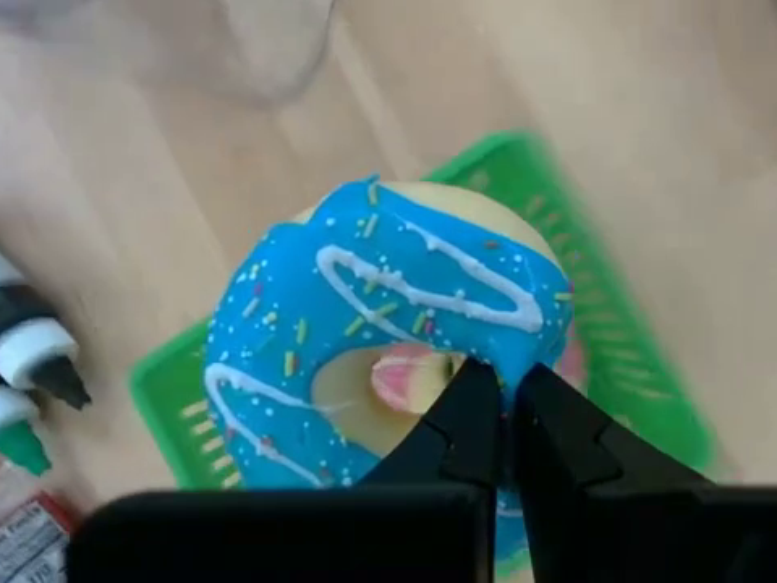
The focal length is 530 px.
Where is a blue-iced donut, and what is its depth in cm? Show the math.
Location: (384, 274)
Endpoints: (210, 405), (523, 244)
Span in the image = sqrt((523 - 210)^2 + (405 - 244)^2) = 352 px
Actual span ≈ 6.6 cm
Distance = focal length * actual span / span in the image = 530 * 6.6 / 352 = 9.9 cm
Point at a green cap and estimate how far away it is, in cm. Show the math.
Location: (13, 442)
Endpoints: (5, 428), (36, 475)
Span in the image = sqrt((36 - 5)^2 + (475 - 428)^2) = 56 px
Actual span ≈ 2.4 cm
Distance = focal length * actual span / span in the image = 530 * 2.4 / 56 = 22.7 cm
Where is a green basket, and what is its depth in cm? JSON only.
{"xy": [502, 169], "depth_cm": 15.4}
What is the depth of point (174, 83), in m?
0.23
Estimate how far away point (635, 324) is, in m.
0.15
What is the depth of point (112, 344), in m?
0.23
